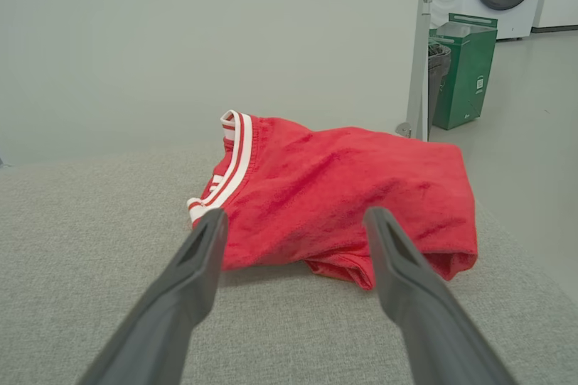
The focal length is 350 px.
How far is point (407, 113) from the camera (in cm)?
72.1
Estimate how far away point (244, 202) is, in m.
0.24
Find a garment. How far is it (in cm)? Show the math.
Location: (301, 178)
Endpoints: (206, 187), (474, 224)
Span in the image = √((474 - 206)² + (224 - 187)²) = 271 px
True span ≈ 18.9 cm
Distance = focal length × true span / span in the image = 350 × 18.9 / 271 = 24.4 cm
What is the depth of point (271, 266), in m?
0.25
